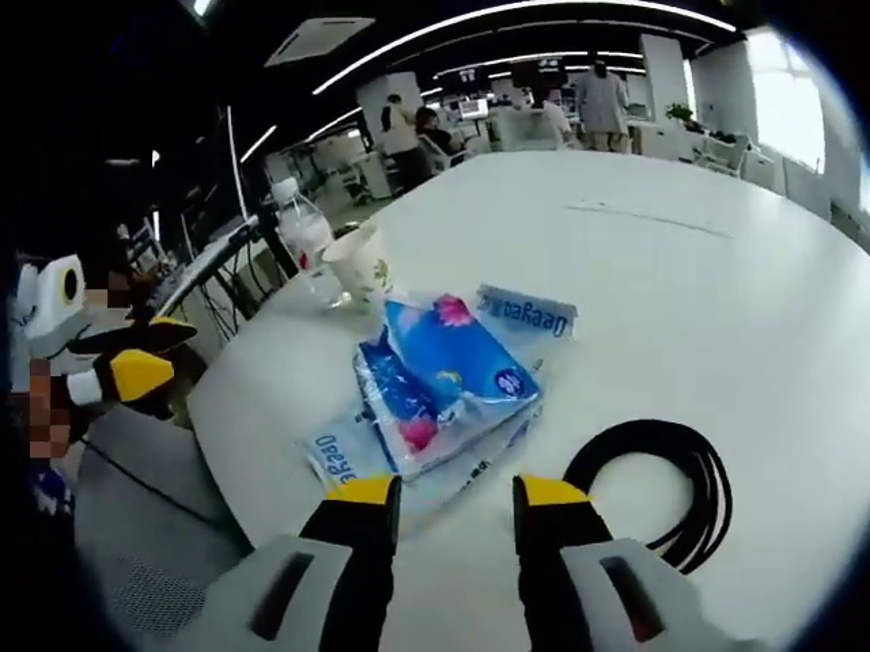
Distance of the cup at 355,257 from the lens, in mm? 265
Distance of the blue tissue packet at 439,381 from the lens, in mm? 180
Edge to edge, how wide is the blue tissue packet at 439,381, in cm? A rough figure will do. 11
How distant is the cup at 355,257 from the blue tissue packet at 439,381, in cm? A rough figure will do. 16
